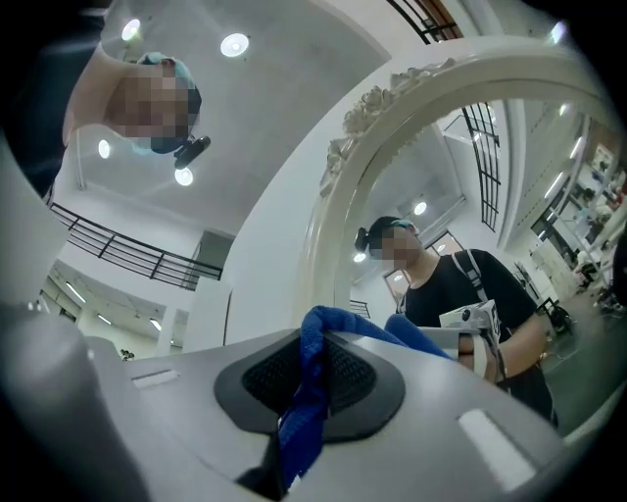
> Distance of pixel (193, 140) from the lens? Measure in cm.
24.8
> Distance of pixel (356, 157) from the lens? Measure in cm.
20.0
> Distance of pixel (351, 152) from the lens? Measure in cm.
20.0
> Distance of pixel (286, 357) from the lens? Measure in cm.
8.0
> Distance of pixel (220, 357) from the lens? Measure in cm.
5.6
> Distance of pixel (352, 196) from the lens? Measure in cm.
21.4
